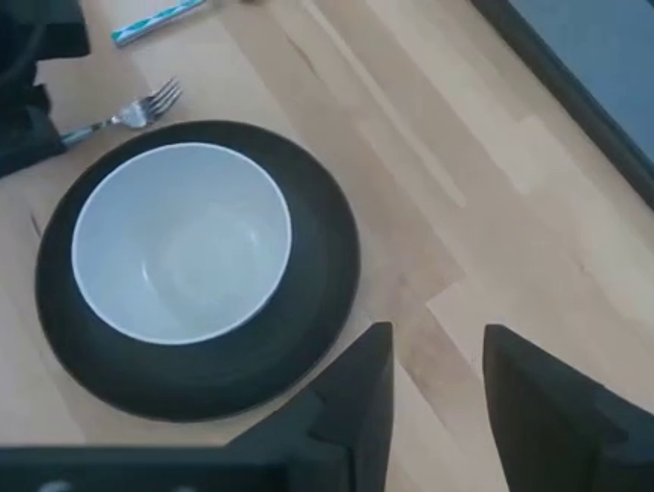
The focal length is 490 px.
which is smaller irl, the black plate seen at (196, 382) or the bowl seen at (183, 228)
The bowl
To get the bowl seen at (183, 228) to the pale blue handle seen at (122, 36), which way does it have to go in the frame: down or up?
Up
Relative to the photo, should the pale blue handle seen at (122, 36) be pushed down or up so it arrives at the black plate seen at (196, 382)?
Down
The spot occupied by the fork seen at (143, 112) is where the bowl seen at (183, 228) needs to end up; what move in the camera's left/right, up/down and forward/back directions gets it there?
0.062 m to the left; 0.114 m up; 0.056 m forward
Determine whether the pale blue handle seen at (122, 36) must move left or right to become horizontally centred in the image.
Right
